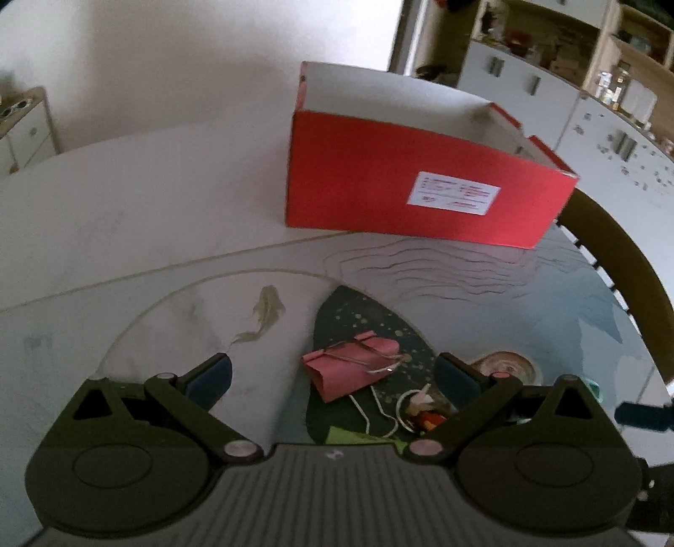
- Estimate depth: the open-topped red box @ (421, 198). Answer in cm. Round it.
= 24
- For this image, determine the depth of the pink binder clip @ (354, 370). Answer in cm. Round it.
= 16
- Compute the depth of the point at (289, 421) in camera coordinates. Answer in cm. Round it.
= 16
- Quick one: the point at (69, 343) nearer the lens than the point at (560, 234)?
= Yes
